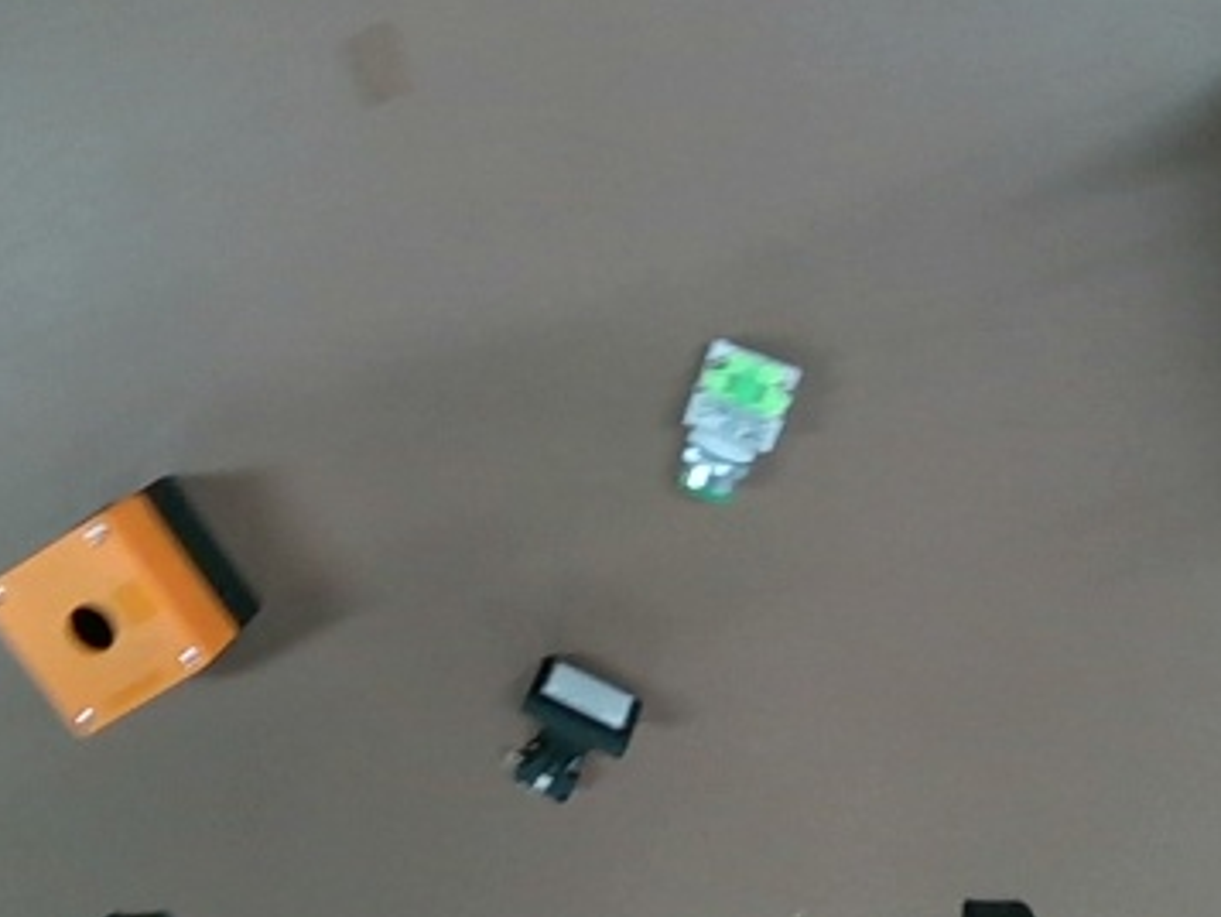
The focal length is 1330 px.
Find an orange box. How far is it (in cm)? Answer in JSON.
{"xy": [107, 607], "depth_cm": 54.9}
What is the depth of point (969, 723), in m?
0.604
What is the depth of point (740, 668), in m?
0.605
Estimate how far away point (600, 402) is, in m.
0.578
